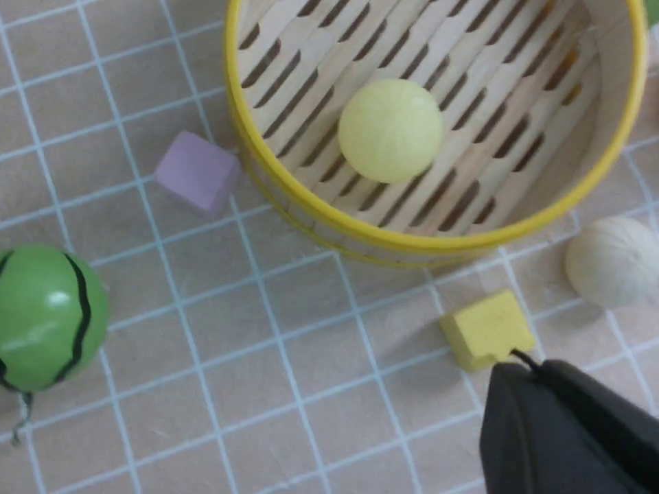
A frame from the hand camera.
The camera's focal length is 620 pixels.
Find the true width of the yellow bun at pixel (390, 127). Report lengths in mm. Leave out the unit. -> 54
